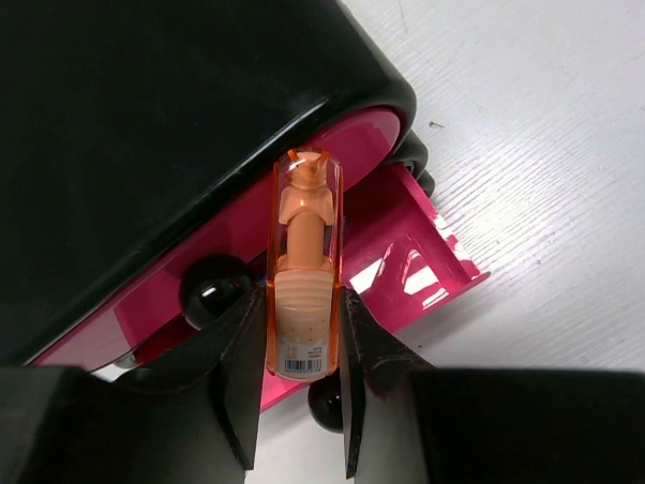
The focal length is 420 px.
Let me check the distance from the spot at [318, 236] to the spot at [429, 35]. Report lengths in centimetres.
about 24.2 cm
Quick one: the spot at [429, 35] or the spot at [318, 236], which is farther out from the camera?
the spot at [429, 35]
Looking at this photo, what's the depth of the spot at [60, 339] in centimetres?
about 14.6 cm
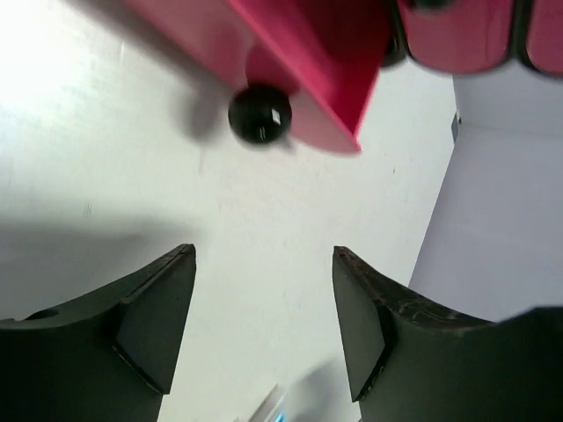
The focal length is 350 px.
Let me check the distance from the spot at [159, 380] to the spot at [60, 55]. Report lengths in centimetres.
about 11.7 cm
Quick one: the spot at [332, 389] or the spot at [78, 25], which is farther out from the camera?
the spot at [332, 389]
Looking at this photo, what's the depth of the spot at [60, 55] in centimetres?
about 12.2 cm
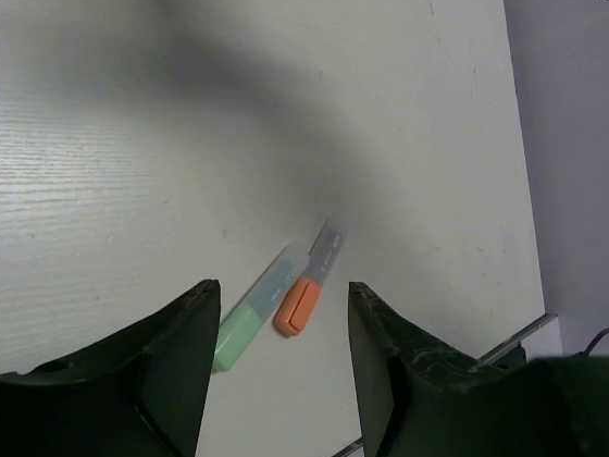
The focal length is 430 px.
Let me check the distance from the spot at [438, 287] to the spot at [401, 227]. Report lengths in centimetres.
about 9.9 cm
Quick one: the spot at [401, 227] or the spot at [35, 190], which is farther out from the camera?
the spot at [401, 227]
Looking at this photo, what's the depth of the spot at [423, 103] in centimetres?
about 53.1 cm
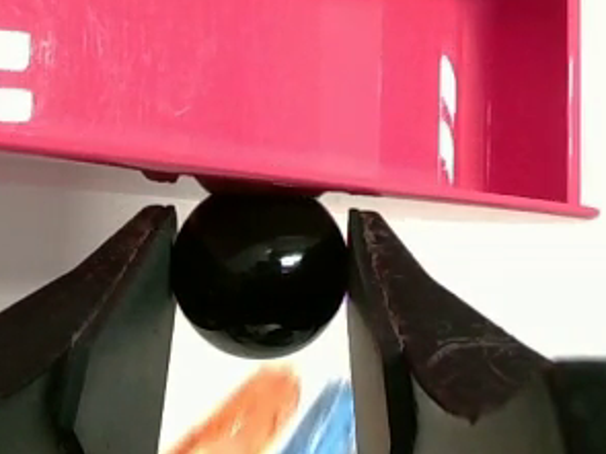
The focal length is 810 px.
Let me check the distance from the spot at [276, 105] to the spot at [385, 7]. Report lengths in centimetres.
about 4.1 cm
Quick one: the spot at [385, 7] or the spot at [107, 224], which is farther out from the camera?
the spot at [107, 224]
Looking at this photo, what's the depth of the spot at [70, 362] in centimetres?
about 8.3 cm
